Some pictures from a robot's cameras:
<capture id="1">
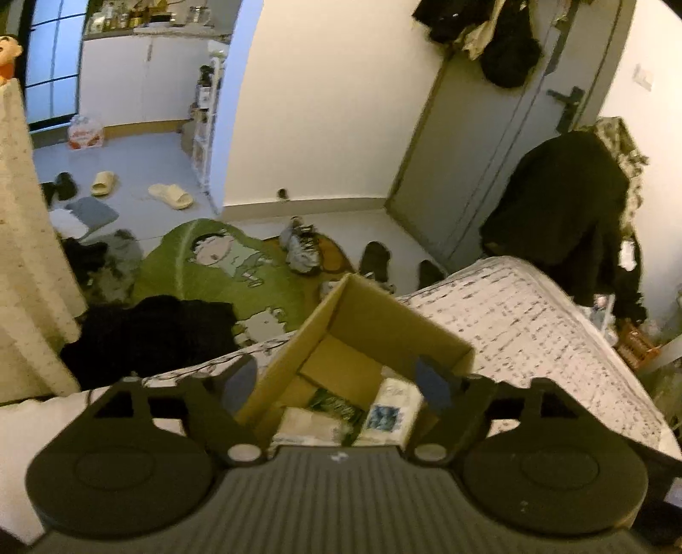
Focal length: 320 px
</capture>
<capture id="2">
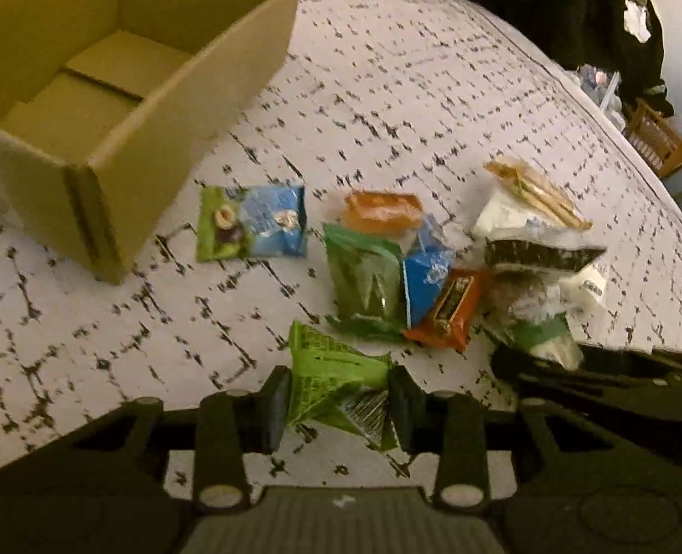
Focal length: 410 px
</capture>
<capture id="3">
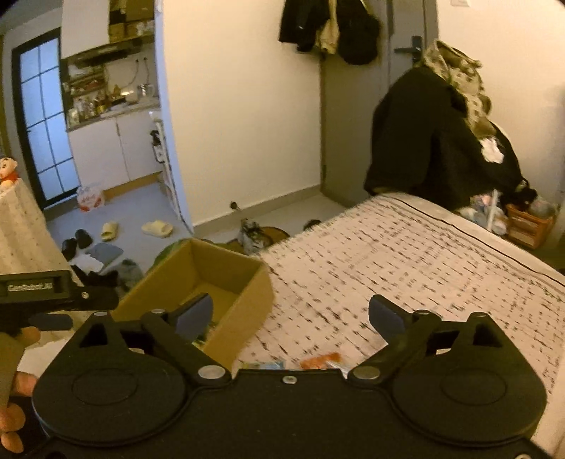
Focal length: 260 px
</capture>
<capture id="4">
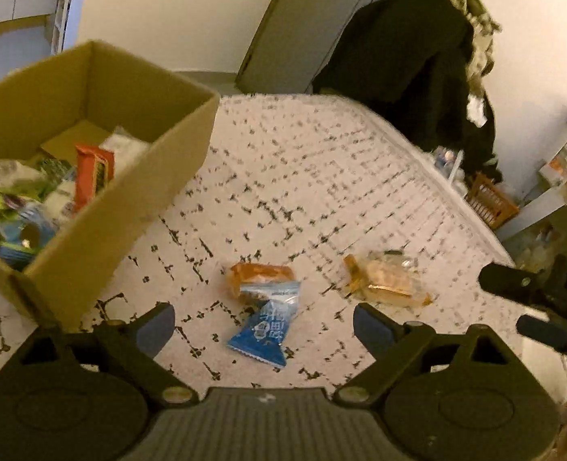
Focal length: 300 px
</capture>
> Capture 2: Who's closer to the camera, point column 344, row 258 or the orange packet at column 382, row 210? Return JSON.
{"estimate": "point column 344, row 258"}
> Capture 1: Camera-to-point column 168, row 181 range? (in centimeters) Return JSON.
{"estimate_cm": 134.4}
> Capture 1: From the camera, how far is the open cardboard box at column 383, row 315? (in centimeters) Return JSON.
{"estimate_cm": 32.7}
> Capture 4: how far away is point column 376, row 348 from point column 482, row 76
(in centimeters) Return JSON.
{"estimate_cm": 95.0}
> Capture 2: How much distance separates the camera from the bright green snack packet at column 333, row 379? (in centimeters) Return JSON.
{"estimate_cm": 13.2}
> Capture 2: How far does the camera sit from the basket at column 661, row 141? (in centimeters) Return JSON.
{"estimate_cm": 50.8}
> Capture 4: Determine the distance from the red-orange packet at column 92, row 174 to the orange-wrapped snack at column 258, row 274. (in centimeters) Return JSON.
{"estimate_cm": 13.4}
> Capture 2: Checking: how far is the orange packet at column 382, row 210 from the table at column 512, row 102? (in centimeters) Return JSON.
{"estimate_cm": 29.0}
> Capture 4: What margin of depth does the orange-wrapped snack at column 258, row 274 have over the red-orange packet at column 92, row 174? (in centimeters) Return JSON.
{"estimate_cm": 7.6}
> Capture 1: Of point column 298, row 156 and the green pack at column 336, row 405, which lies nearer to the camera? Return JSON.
{"estimate": "green pack at column 336, row 405"}
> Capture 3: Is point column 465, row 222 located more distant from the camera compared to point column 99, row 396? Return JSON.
{"estimate": true}
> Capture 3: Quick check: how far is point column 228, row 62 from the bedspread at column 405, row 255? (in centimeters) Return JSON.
{"estimate_cm": 122.8}
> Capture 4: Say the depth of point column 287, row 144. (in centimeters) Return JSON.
{"estimate_cm": 40.1}
